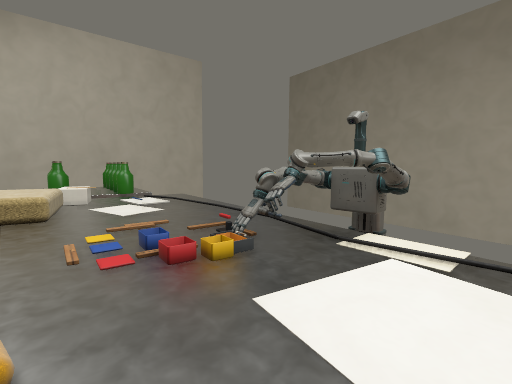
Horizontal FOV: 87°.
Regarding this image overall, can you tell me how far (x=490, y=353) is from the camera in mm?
411

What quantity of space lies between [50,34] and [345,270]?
18.753 ft

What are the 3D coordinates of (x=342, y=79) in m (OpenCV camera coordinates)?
(1.966, -2.557, 6.156)

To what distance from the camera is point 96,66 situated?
4732 mm

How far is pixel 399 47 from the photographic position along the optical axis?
16.866ft

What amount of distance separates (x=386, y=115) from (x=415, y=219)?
2.10 meters

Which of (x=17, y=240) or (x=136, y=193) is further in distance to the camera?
(x=136, y=193)

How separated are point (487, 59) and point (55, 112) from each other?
22.520 ft

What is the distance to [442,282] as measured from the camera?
66.4 centimetres

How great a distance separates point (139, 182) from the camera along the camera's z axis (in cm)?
531.6

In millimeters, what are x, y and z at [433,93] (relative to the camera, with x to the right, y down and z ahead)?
(3100, -1720, 4731)

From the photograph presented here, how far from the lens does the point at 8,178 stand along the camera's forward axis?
415.8cm

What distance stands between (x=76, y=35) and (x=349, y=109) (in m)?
5.37

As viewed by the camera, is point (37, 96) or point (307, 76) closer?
point (37, 96)

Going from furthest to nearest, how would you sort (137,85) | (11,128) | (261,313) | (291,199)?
(291,199) > (137,85) > (11,128) > (261,313)

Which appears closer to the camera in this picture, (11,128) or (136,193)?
(136,193)

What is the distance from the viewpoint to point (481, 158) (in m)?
4.25

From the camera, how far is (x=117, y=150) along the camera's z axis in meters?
5.04

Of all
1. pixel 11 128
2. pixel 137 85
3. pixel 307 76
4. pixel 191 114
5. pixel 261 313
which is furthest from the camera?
pixel 307 76

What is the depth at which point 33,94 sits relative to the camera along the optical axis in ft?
13.96

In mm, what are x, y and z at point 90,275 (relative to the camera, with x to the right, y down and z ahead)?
(-428, 216, 700)

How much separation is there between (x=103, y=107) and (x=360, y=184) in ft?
16.29

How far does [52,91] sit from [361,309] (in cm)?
553.9
